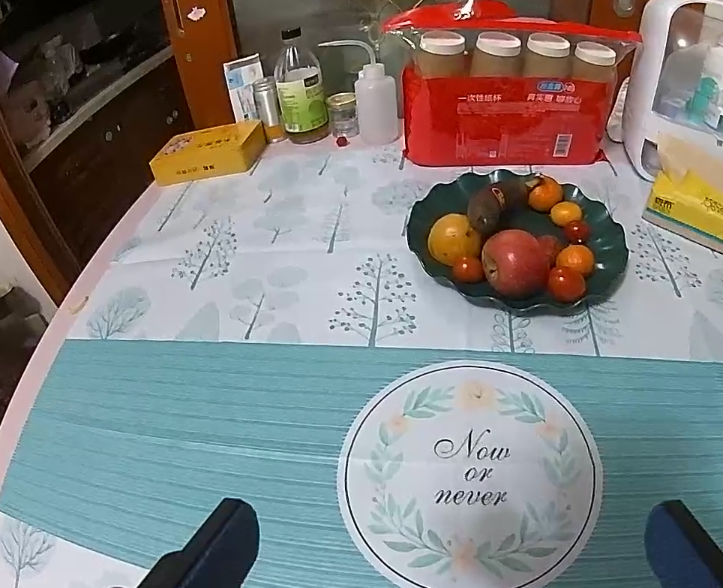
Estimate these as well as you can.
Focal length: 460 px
Input: distance from camera to point (x=82, y=551) in centimeters?
Output: 30.9 centimeters
Input: In this image, is point (x=214, y=222) over 33 centimeters away from the camera?
Output: yes
Input: Find the real distance, not the image one, between point (x=279, y=121) and point (x=400, y=464). [centimeters]
Output: 61.2 centimeters
Input: how far apart point (x=561, y=468) and point (x=214, y=222)
[centimeters]
Output: 51.8 centimeters
Input: I need to know: is point (x=592, y=34) over 26 centimeters from the camera?
Output: yes
Input: How do point (x=279, y=121) and point (x=561, y=468) compare, which is closer to the camera?
Output: point (x=561, y=468)
Input: What's the depth to point (x=400, y=464) in centimeters?
Output: 33.1 centimeters
Input: Need depth of point (x=431, y=144) from the camera. [centimeters]
Output: 59.7 centimeters
